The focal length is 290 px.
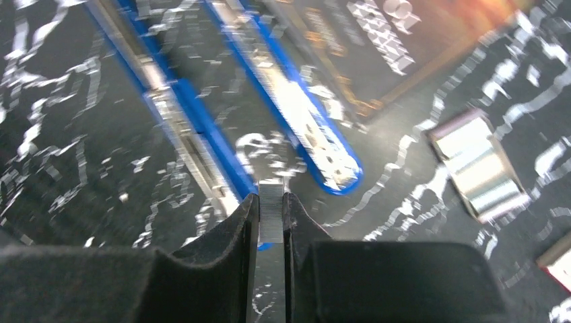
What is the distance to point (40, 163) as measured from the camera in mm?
255

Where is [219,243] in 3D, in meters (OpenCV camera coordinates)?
(-0.019, 0.022, 0.081)

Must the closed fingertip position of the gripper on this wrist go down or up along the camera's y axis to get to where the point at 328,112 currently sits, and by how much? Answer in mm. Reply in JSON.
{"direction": "up", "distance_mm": 58}

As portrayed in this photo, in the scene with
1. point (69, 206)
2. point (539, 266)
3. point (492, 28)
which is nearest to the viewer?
point (492, 28)

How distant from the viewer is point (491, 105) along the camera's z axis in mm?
216

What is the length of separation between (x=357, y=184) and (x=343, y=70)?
88mm

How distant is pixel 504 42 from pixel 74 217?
37.8 centimetres

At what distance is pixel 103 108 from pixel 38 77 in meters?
0.062

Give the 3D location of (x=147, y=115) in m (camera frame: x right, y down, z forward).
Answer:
(-0.115, -0.041, 0.241)

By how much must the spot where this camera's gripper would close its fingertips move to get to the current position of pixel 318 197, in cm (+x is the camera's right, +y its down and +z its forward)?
(3.4, 0.9, 8.9)

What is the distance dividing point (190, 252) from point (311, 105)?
0.549 feet

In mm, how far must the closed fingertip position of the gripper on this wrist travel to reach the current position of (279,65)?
105

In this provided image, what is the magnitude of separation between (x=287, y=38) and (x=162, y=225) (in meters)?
0.188

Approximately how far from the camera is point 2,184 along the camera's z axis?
0.262 m

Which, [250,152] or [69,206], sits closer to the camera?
[250,152]

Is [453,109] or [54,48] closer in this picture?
[453,109]

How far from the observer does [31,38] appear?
0.239 meters

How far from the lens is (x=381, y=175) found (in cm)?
23.1

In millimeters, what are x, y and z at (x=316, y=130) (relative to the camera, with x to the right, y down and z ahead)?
(23, -26, 222)

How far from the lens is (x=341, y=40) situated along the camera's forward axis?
209mm

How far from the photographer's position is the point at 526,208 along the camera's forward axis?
0.737ft

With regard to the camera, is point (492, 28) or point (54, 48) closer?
point (492, 28)

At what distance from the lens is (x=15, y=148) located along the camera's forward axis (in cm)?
25.6

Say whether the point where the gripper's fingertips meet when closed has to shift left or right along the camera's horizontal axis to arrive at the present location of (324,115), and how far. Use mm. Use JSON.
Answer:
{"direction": "right", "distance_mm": 37}

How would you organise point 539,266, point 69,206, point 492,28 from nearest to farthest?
1. point 492,28
2. point 539,266
3. point 69,206

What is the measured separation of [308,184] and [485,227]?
0.144 m

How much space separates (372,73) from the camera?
8.34 inches
